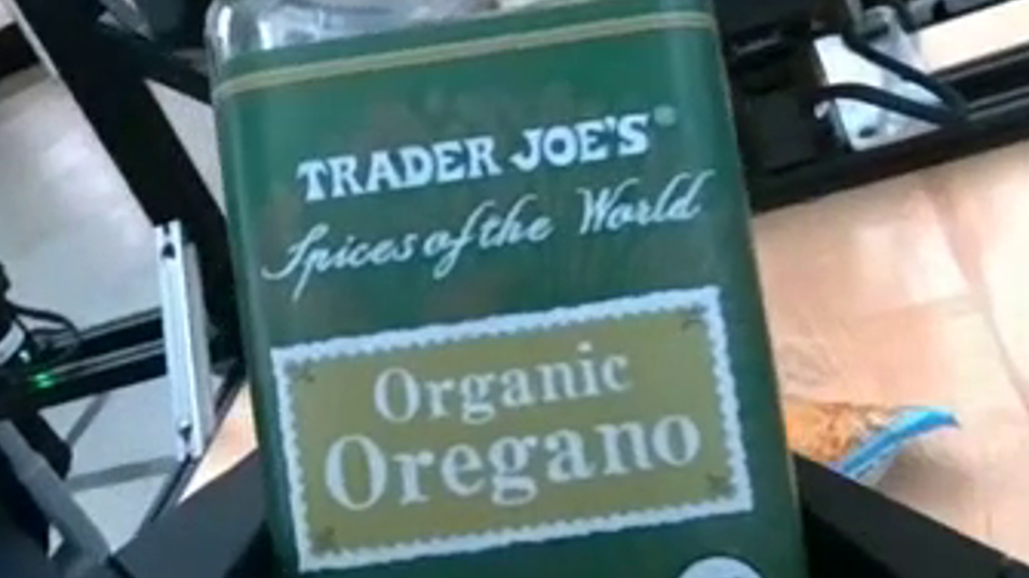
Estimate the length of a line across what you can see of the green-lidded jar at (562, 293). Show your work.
Real span ~ 4.0 cm
Opposite edges: (245, 336), (754, 268)
Span in the image = sqrt((754 - 245)**2 + (336 - 268)**2) = 514 px
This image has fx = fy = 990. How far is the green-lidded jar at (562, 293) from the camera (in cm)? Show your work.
Distance from the camera = focal length * real span / span in the image = 990 * 4.0 / 514 = 7.7 cm
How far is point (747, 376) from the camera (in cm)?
7.5
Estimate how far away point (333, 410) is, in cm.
7.5
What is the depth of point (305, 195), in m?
0.08
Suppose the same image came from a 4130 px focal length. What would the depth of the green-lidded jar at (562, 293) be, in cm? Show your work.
Distance from the camera = focal length * real span / span in the image = 4130 * 4.0 / 514 = 32.1 cm
